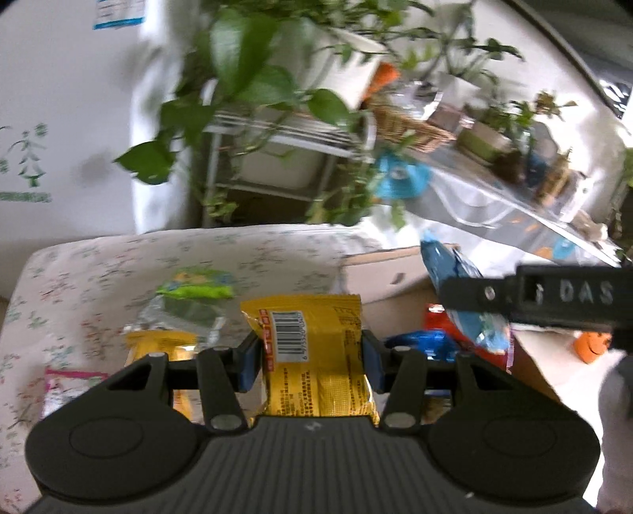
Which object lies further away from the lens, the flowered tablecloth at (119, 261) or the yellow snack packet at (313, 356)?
The flowered tablecloth.

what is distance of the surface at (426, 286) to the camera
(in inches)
~15.5 in.

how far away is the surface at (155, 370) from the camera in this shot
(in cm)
~7.8 cm.

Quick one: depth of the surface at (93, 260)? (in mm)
~305 mm.

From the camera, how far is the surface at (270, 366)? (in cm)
~11.9 cm.

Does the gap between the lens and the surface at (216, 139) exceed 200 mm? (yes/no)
Yes.

